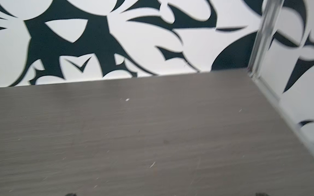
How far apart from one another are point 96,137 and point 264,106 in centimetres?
43.4

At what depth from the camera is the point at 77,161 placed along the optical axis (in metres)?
0.383

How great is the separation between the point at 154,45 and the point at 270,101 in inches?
14.93

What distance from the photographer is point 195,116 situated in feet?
1.502

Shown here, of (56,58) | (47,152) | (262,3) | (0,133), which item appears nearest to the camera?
(47,152)

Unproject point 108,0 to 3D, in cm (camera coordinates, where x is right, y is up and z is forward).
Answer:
(-13.1, 25.2, 51.5)

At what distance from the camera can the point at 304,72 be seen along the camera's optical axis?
1.452ft

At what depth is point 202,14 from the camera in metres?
0.546

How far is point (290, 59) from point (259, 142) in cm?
26.4

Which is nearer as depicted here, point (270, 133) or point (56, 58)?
point (270, 133)

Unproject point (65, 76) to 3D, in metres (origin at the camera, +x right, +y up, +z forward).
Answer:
(-0.306, 0.070, 0.636)

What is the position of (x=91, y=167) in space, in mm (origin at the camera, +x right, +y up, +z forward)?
(-129, -128, 371)

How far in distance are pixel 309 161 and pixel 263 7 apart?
1.396 ft

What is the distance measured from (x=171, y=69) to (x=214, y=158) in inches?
13.89

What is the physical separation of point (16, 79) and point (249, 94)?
739 millimetres

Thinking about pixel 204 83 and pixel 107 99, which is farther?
pixel 204 83

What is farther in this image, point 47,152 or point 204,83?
point 204,83

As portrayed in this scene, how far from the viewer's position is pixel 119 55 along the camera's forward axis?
60.6 cm

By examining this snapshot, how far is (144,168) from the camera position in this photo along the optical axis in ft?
1.186

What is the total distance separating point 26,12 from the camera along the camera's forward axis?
0.526 m

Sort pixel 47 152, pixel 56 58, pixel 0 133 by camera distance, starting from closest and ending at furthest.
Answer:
1. pixel 47 152
2. pixel 0 133
3. pixel 56 58

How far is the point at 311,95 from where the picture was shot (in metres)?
0.426

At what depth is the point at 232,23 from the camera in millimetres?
563
